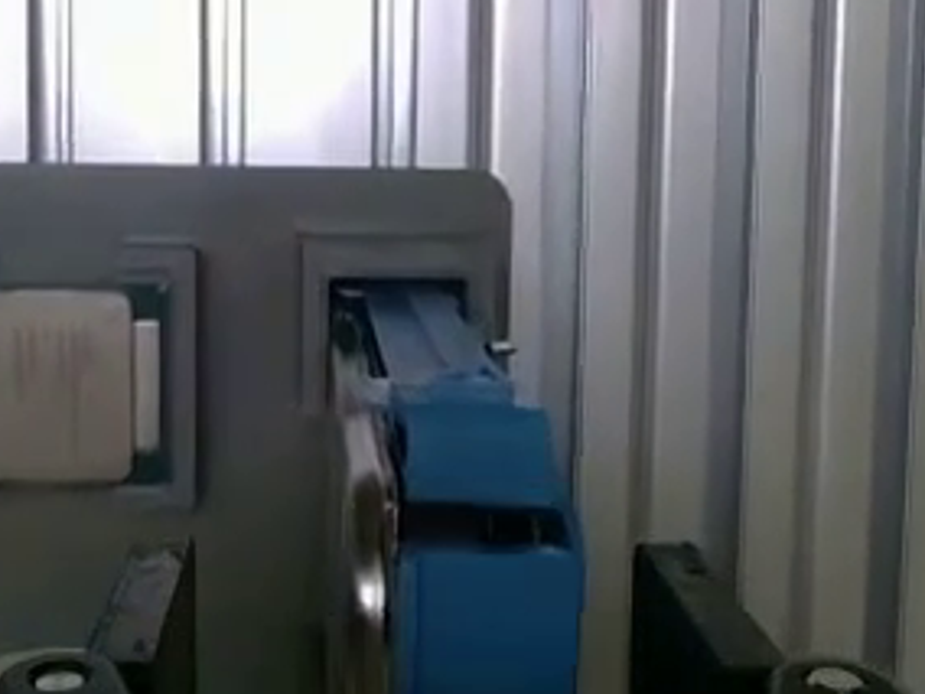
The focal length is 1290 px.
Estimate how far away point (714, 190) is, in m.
0.299
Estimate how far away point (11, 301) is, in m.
0.277
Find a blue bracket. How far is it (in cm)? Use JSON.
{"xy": [493, 545], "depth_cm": 14.3}
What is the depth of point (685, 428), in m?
0.302
